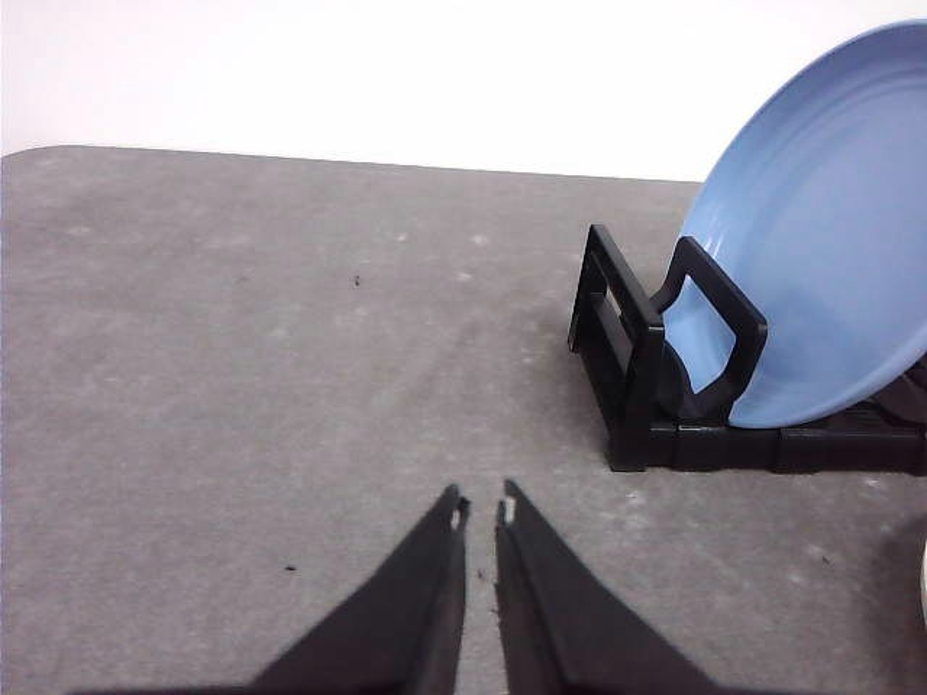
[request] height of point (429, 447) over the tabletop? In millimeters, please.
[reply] Its height is 0 millimetres.
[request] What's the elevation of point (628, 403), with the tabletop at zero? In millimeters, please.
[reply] It's 37 millimetres up.
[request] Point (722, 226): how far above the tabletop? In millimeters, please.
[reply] It's 76 millimetres up.
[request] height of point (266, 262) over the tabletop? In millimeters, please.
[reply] Its height is 0 millimetres.
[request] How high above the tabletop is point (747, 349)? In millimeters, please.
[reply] Its height is 64 millimetres.
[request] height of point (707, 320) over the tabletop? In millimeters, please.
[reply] It's 40 millimetres up.
